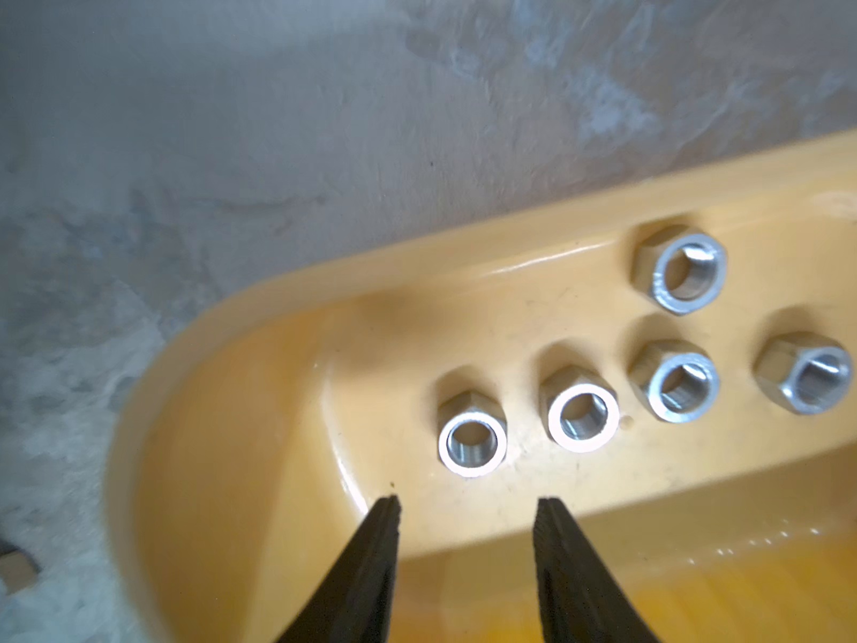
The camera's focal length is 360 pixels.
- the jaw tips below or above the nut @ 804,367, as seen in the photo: below
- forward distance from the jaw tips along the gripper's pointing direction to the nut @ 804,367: 37mm
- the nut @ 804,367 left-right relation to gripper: right
